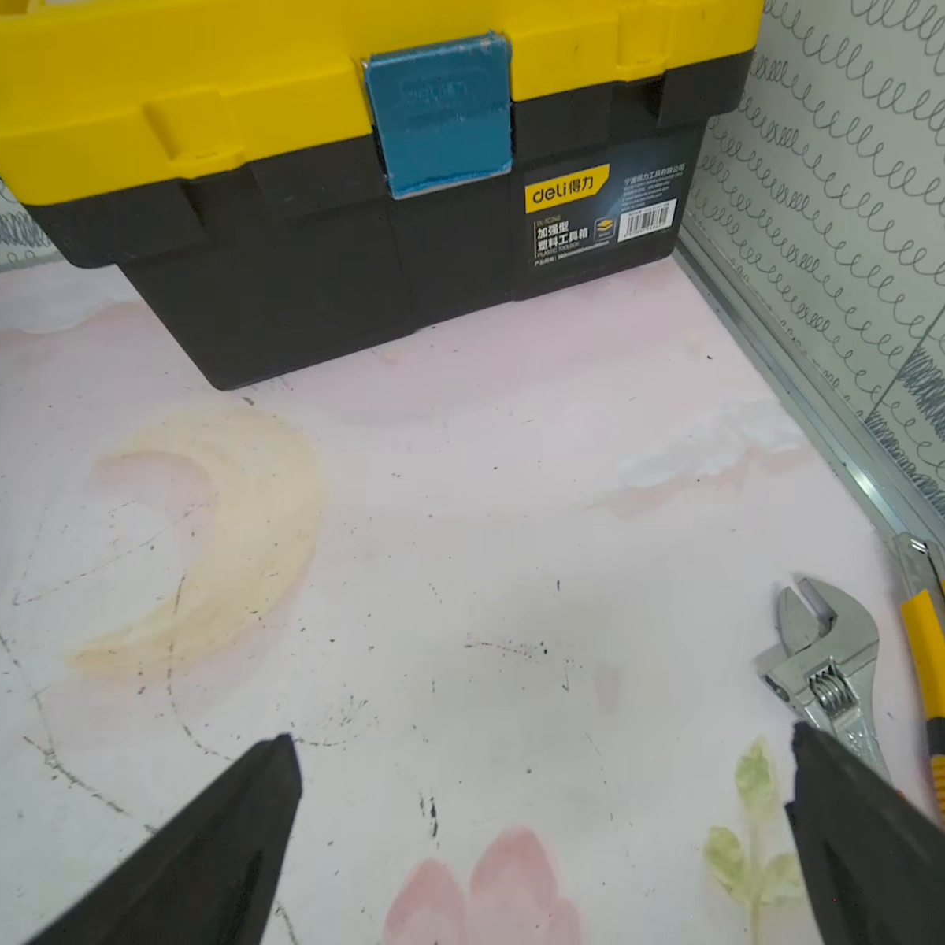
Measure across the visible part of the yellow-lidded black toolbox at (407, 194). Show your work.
Physical span ~ 34.0 cm
Opposite edges: (14, 194), (684, 194)
Span in the image = 684 - 14 = 670 px
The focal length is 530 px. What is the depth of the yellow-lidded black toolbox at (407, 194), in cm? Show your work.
Depth = focal length * physical span / span in the image = 530 * 34.0 / 670 = 26.9 cm
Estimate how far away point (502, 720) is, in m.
0.230
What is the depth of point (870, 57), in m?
0.294
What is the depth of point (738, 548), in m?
0.271
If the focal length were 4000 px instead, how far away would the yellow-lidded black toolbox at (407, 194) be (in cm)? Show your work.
Depth = focal length * physical span / span in the image = 4000 * 34.0 / 670 = 203.0 cm
